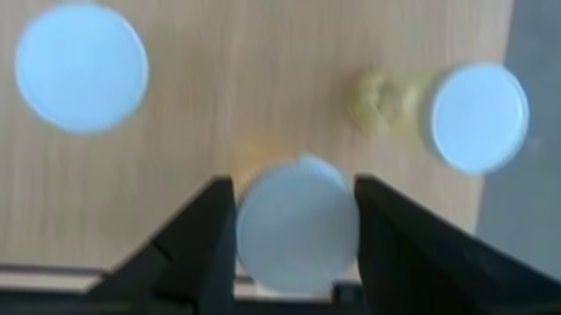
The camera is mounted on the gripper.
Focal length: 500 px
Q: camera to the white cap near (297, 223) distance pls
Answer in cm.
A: Depth: 10.0cm.
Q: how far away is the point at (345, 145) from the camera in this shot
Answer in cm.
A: Depth: 18.1cm.
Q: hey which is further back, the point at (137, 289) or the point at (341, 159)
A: The point at (341, 159) sits farther back.
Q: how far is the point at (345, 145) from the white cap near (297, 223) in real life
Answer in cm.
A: My estimate is 8.5cm.
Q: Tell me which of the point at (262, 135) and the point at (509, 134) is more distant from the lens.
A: Probably the point at (262, 135).
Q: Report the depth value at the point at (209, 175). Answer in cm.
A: About 17.1cm from the camera.
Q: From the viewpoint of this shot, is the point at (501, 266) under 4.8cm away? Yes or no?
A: no
